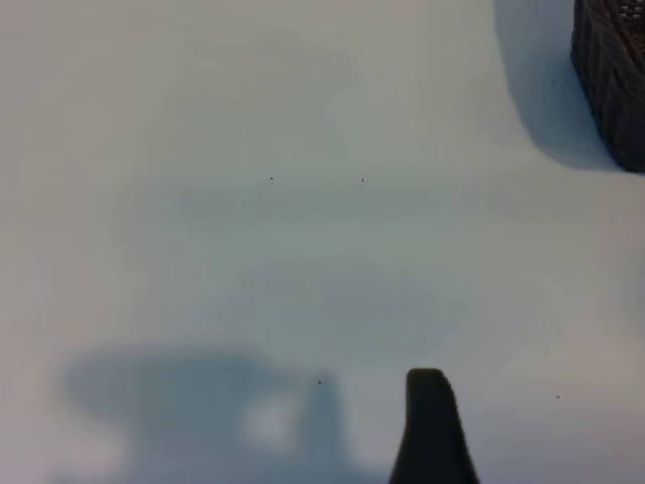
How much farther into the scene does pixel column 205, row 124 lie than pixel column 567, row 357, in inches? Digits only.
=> 3.2
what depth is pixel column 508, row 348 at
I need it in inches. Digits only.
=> 12.1
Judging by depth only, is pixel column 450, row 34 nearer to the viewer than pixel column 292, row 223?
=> No
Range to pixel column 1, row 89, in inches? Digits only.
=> 15.6
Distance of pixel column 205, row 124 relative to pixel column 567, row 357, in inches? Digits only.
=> 11.3
